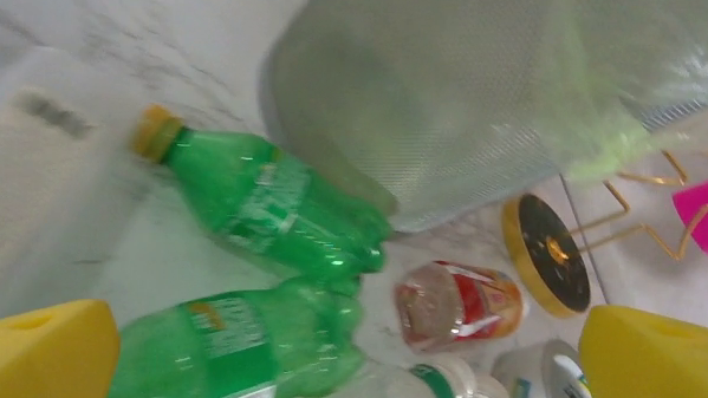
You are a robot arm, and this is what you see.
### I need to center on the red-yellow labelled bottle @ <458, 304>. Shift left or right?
right

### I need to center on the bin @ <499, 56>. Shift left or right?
right

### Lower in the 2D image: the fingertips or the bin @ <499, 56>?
the fingertips

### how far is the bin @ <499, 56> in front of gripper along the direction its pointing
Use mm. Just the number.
166

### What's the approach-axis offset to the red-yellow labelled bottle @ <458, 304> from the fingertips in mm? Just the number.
166

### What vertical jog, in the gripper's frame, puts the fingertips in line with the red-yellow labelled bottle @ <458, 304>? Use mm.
down 154

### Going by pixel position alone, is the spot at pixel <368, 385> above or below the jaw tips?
below

